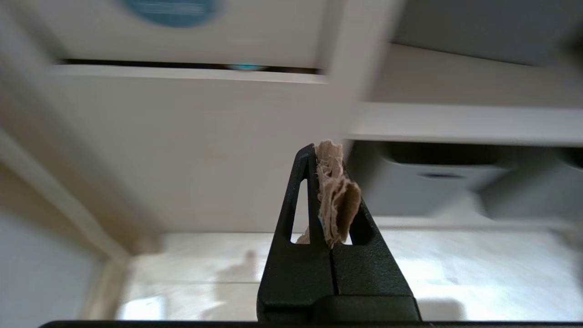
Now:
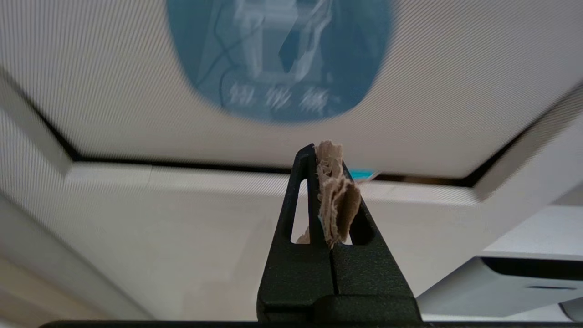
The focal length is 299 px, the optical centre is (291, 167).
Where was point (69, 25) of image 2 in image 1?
out of view
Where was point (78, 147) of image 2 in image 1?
[54, 50]
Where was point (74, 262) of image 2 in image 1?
[65, 143]
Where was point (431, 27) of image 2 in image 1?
out of view
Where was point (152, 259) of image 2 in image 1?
[118, 141]
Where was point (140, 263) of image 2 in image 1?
[110, 145]
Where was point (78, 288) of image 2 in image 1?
[72, 170]
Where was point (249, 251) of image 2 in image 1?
[182, 133]
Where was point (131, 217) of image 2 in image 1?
[96, 101]
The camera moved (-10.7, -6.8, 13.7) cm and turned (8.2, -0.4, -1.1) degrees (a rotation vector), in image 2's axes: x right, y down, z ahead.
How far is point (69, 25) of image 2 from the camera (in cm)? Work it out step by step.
In image 1: out of view, so can't triangulate
Depth by eye ≈ 12.0 cm
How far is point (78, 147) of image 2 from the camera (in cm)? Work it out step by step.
In image 1: (54, 50)
Lens distortion: small
Without the rotation = (54, 50) rotated by (-8.2, 0.4, 1.1) degrees = (70, 93)
Disparity in y = 93 - 147 = -54 px
Pixels from centre = 93 - 167 = -74 px
Depth = (focal length · move down - pixels from centre · move ahead) / disparity = (299 · (-6.8) - (-74) · 13.7) / (-54) = (-2033.2 - (-1013.8)) / (-54) = -1019.4 / (-54) = 18.9 cm
